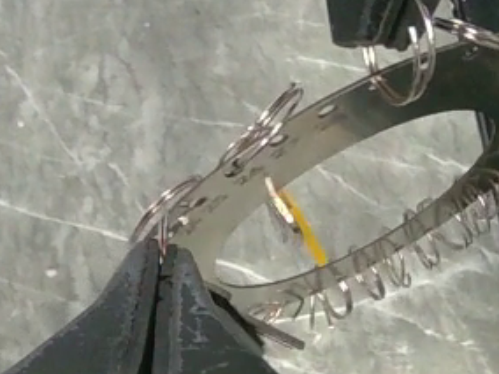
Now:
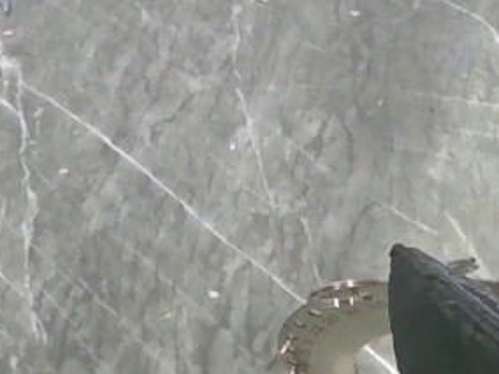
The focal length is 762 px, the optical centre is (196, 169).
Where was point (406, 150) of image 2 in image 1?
[186, 59]
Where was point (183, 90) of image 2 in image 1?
out of view
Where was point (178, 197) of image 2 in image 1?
out of view
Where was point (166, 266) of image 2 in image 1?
out of view
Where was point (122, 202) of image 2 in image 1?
out of view
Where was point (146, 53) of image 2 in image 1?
out of view
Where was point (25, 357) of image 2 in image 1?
out of view
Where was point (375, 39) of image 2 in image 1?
out of view
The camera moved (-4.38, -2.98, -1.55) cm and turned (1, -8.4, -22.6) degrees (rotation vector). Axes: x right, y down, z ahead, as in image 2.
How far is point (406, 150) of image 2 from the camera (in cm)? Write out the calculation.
In image 1: (186, 59)
Lens distortion: small
Without the rotation = (186, 59) rotated by (-1, 8.4, 22.6) degrees = (336, 98)
Disparity in x = 336 − 406 = -70 px
Pixels from centre = 336 − 196 = 140 px
Depth = (focal length × move right − pixels from centre × move ahead) ÷ disparity = (762 × (-4.38) − 140 × (-1.55)) ÷ (-70) = (-3337.56 − (-217)) ÷ (-70) = -3120.56 ÷ (-70) = 44.6 cm
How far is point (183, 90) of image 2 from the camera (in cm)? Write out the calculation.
In image 1: out of view, so can't triangulate
Depth ≈ 50.4 cm
